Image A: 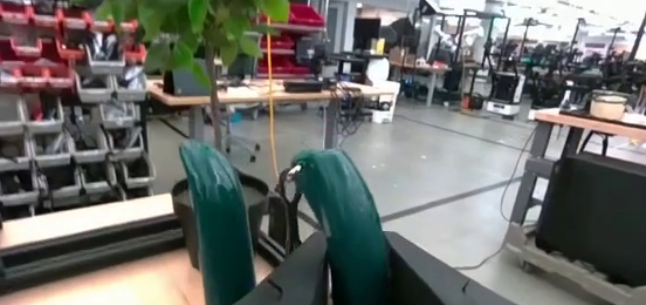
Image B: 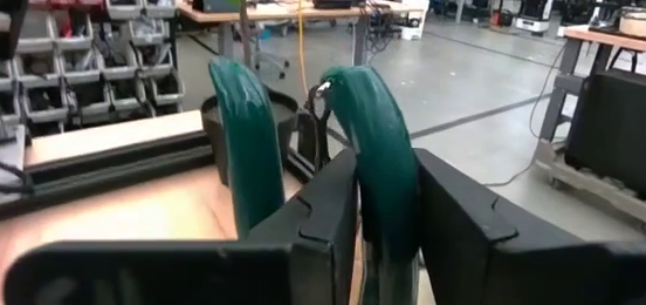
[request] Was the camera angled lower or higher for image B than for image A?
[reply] Lower.
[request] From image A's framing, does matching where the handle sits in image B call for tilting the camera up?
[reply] No.
